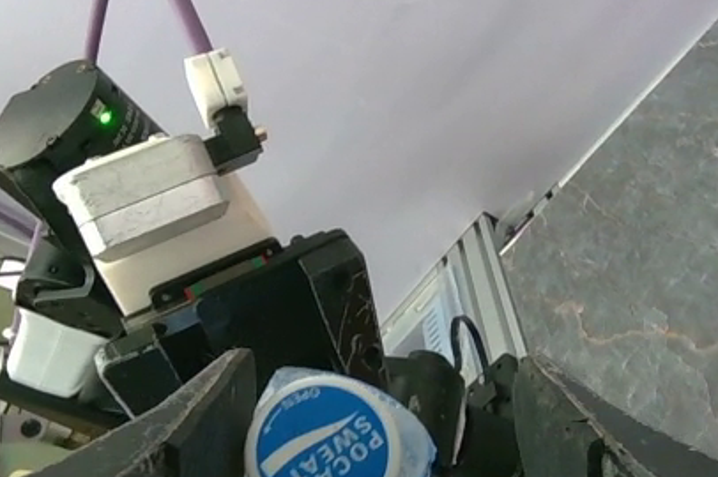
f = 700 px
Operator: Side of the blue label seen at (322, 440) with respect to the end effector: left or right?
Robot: left
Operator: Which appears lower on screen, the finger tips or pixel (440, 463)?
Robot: pixel (440, 463)
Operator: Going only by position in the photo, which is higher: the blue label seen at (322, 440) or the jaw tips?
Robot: the jaw tips
